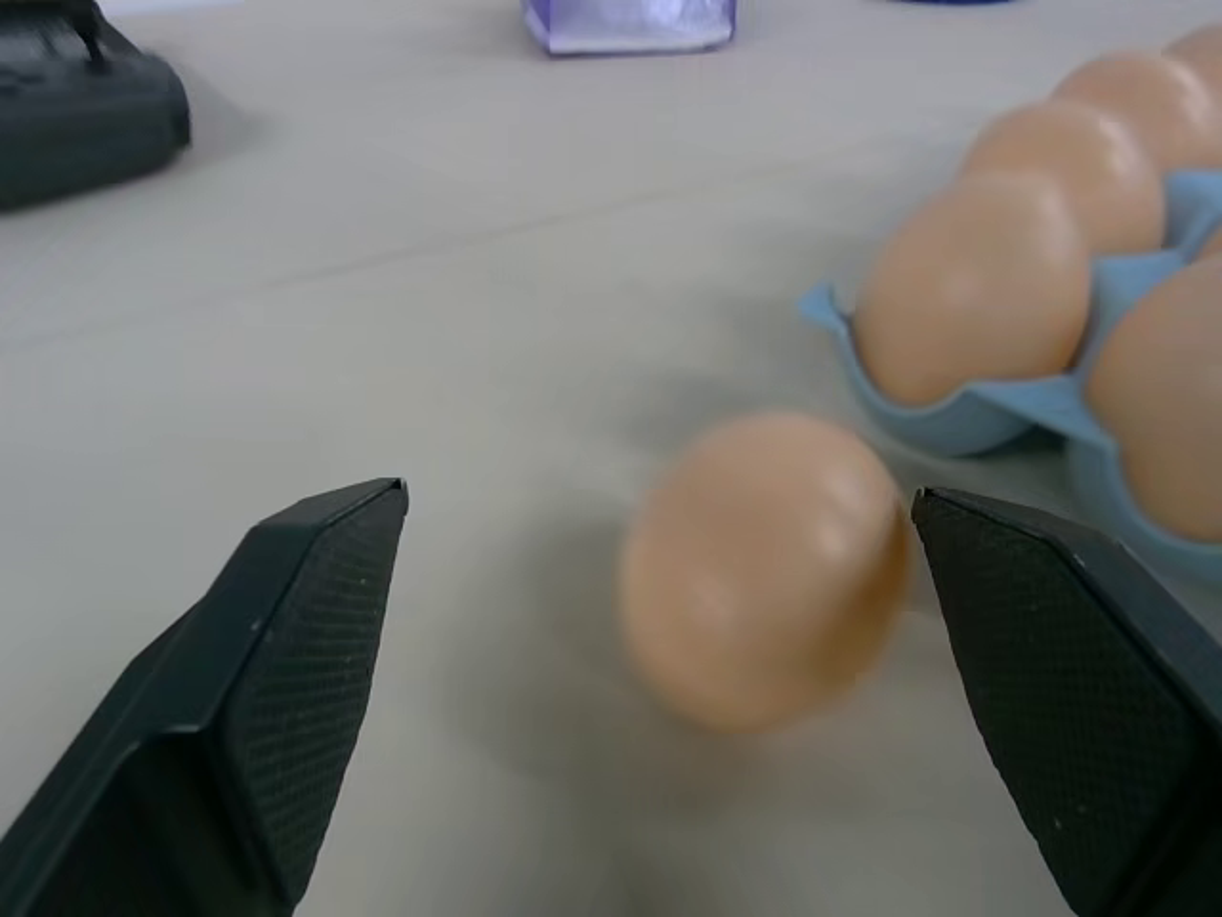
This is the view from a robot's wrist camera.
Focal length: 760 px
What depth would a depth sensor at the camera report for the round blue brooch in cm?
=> I can't tell, because I don't see any round blue brooch.
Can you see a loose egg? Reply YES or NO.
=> YES
